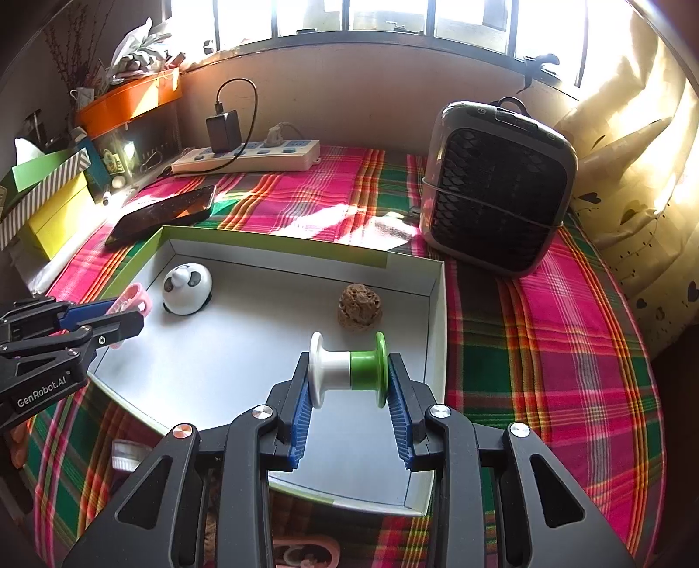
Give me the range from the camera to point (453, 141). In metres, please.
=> roughly 0.152 m
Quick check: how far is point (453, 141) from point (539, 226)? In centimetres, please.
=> roughly 8.6 cm
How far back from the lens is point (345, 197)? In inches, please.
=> roughly 11.4 in
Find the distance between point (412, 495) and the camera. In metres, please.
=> roughly 0.099 m
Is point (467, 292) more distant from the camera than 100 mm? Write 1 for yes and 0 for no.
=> 1
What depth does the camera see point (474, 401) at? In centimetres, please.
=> roughly 14.0 cm
